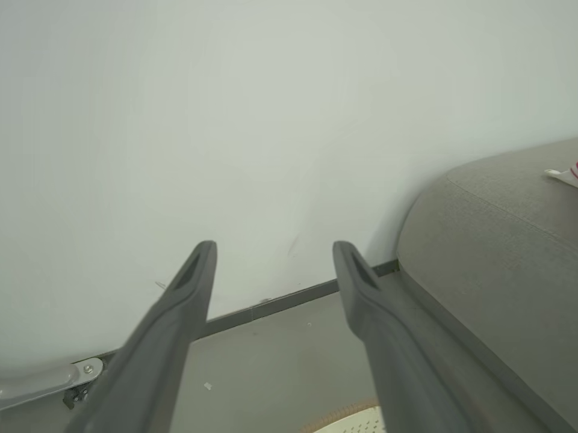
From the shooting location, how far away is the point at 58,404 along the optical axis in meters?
0.531

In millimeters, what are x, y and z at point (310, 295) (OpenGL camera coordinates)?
(54, -197, -736)

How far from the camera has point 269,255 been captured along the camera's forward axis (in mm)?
614

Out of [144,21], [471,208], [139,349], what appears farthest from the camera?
[471,208]

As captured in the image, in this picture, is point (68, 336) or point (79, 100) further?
point (68, 336)

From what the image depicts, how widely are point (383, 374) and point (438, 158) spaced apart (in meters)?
0.668

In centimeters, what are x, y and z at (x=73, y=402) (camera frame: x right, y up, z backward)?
(-39.2, -34.0, -51.1)

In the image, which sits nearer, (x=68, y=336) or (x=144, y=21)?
(x=144, y=21)

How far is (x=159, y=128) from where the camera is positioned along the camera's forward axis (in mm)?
397

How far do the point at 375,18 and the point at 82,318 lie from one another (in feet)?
2.289

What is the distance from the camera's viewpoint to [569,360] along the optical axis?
40.2cm

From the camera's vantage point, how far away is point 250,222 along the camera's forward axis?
1.800ft

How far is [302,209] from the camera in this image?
22.79 inches

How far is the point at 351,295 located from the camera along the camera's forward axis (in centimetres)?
8.9

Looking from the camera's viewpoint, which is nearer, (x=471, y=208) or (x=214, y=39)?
(x=214, y=39)

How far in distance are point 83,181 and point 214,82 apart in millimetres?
229

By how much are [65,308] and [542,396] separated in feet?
2.603

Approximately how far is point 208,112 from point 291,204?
0.230m

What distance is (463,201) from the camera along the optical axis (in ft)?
1.738

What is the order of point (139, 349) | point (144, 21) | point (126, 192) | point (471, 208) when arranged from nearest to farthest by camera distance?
point (139, 349) < point (144, 21) < point (126, 192) < point (471, 208)

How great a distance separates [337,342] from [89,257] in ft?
1.697

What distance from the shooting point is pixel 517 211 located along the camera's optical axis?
462 mm

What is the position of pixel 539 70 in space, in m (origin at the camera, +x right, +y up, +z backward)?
(0.538, 0.314, -0.610)
